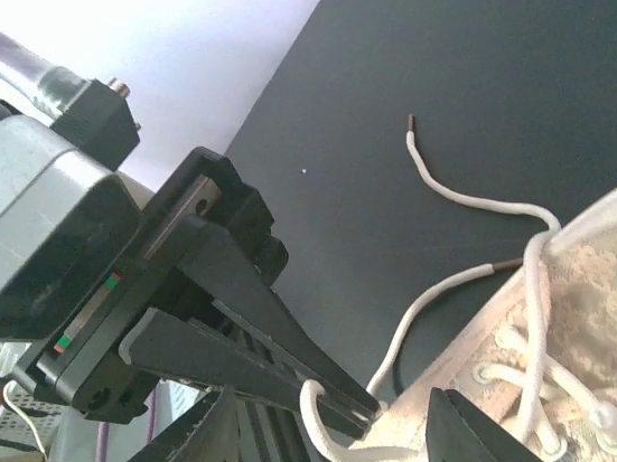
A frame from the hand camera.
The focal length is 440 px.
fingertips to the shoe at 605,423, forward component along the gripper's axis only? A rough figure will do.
2 centimeters.

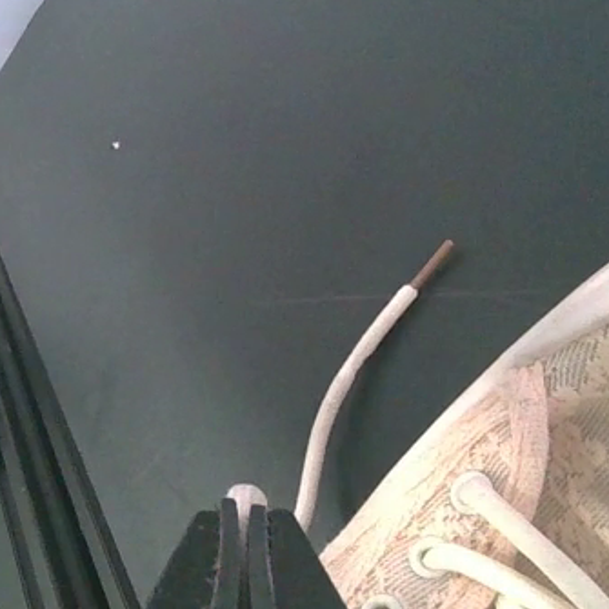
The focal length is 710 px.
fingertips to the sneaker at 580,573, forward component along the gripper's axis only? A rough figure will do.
2 centimeters.

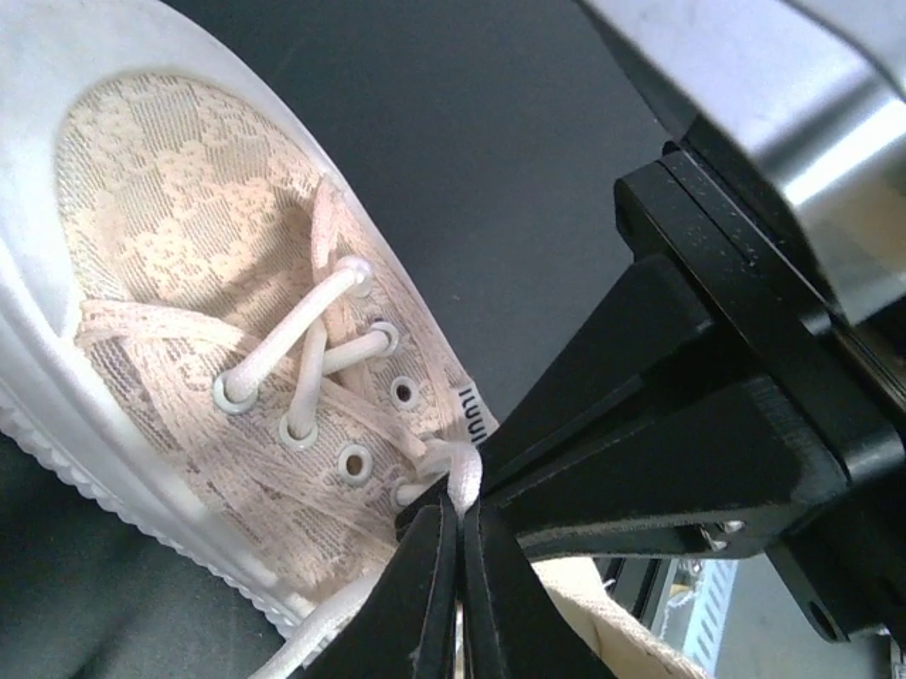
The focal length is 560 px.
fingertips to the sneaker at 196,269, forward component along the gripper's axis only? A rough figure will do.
5 centimeters.

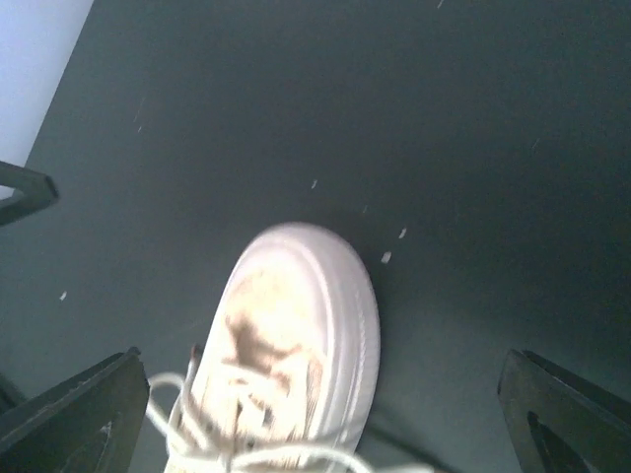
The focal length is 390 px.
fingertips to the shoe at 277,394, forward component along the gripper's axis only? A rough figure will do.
7 centimeters.

